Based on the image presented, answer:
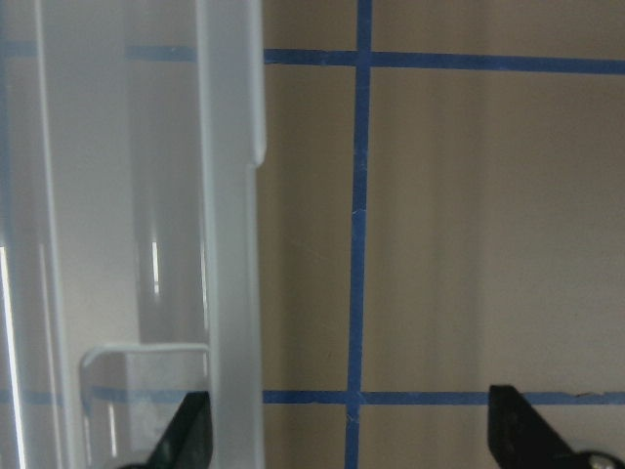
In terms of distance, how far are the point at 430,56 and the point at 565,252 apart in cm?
17.0

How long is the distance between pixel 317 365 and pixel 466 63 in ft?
0.776

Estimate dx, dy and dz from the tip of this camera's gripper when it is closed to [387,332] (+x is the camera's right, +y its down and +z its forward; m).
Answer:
(0.041, 0.014, 0.170)

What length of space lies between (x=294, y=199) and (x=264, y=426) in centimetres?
16.9

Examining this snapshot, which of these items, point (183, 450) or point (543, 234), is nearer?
point (183, 450)

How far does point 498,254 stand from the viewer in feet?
1.069

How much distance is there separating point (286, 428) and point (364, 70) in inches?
10.33

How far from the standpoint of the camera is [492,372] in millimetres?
336

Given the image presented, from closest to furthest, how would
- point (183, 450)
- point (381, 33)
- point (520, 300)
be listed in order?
1. point (183, 450)
2. point (381, 33)
3. point (520, 300)

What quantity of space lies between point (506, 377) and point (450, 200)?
13.9cm

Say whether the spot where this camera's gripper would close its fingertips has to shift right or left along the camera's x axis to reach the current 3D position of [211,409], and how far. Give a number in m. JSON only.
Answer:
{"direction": "left", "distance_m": 0.044}

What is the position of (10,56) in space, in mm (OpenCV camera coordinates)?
(-204, -119, 302)

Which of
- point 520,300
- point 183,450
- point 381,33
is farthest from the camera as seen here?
point 520,300

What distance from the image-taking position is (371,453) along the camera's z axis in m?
0.341

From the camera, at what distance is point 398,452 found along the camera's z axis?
341 mm

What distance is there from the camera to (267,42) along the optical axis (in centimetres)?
30.5

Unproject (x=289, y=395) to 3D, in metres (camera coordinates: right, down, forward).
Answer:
(-0.018, 0.118, 0.334)

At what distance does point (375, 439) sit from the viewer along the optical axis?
33.9 centimetres

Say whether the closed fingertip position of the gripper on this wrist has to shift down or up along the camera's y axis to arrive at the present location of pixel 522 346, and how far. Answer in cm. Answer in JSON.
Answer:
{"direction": "down", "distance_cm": 2.5}

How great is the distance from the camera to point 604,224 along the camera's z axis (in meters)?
0.325

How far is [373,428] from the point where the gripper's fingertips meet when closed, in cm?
20.1

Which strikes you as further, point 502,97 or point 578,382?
point 578,382

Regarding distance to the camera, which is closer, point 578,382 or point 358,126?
point 358,126

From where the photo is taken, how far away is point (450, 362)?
0.334 metres

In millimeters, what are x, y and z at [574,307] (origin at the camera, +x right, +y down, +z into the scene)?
(190, 53, 332)

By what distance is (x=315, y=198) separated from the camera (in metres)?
0.318
